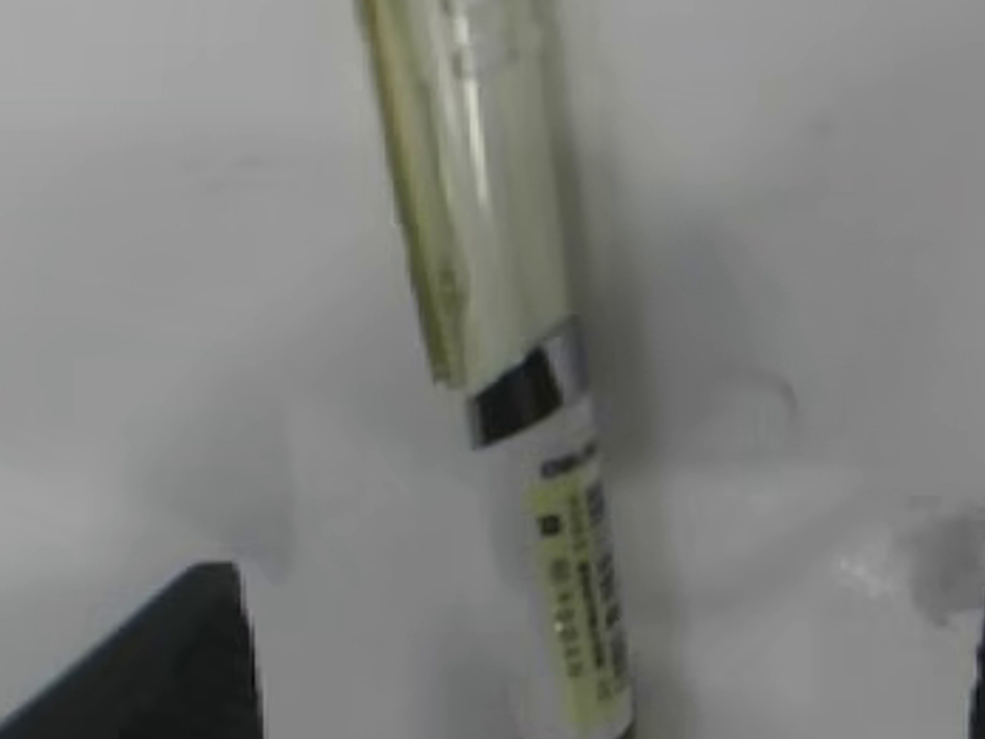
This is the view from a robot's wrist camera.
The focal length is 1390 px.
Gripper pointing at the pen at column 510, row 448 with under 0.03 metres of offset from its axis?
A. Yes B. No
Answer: A.
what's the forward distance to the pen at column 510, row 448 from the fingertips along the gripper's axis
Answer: 0.9 centimetres.
